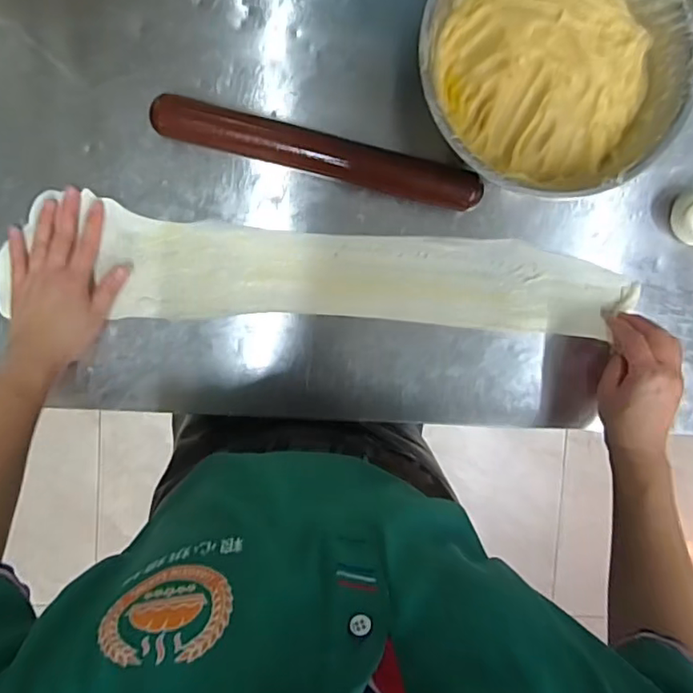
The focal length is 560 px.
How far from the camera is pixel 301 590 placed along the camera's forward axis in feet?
0.84

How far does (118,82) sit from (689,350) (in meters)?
0.66

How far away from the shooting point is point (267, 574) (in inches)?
10.22

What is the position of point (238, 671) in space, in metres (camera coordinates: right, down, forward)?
(-0.042, 0.126, 0.221)

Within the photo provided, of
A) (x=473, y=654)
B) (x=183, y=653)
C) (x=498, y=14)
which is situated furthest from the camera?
(x=498, y=14)

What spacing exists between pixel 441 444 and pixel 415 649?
49.37 inches

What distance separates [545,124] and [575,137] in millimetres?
31

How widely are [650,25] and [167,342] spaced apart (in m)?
0.56

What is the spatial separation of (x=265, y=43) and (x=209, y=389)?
1.167 ft

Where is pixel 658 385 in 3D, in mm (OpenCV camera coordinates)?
(280, 35, 519)

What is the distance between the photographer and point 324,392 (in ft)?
1.94

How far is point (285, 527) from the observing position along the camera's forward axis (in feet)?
0.98

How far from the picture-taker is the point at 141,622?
234mm

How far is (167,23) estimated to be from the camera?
54.5 centimetres

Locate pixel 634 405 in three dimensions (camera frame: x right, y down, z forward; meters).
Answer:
(0.265, 0.054, 0.530)

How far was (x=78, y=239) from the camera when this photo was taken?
54.3 centimetres

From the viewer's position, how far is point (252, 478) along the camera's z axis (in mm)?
361

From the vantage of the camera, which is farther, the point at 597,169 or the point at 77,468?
the point at 77,468

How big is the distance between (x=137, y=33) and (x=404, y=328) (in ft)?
1.30

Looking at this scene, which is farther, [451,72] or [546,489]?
[546,489]

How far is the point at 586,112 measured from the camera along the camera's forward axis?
55.1 centimetres

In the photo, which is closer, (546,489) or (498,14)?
(498,14)

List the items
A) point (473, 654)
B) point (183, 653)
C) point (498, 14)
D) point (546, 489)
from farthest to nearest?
point (546, 489)
point (498, 14)
point (473, 654)
point (183, 653)
